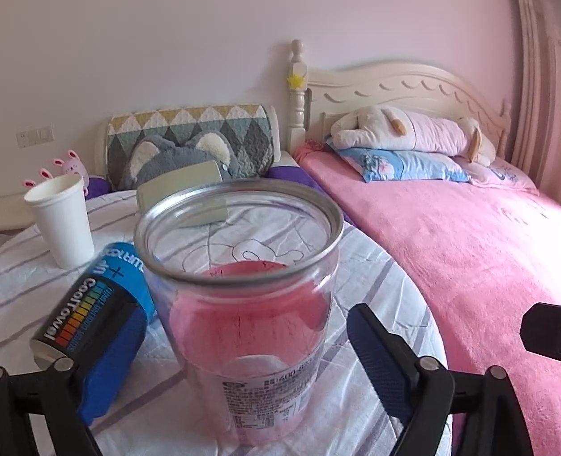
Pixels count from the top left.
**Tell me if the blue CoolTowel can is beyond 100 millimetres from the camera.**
Yep

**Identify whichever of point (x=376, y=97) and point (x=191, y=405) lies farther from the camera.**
Point (x=376, y=97)

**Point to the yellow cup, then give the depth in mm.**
I don't see a yellow cup.

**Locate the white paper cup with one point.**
(x=62, y=222)

